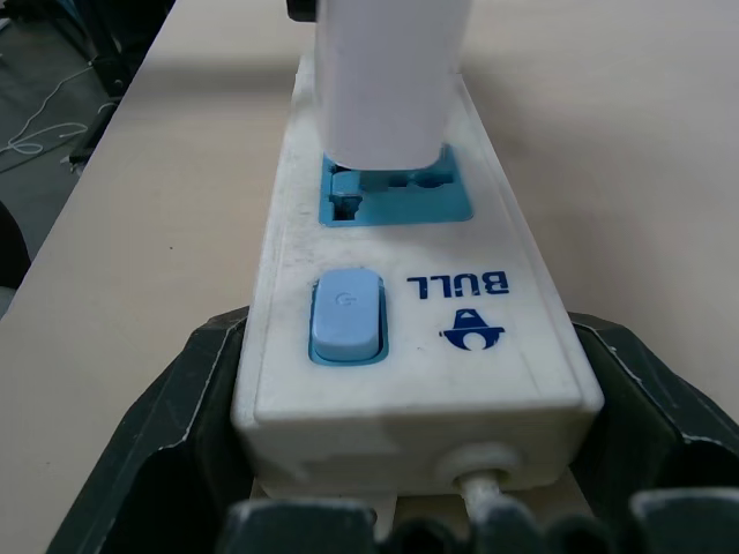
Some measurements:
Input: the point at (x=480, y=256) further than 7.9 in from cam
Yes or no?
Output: No
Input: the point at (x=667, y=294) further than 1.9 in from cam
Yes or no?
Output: Yes
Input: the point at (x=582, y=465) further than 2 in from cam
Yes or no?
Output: Yes
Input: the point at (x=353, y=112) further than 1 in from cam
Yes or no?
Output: Yes
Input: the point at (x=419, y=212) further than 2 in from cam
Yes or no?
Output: Yes
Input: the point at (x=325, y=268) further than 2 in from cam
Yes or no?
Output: Yes
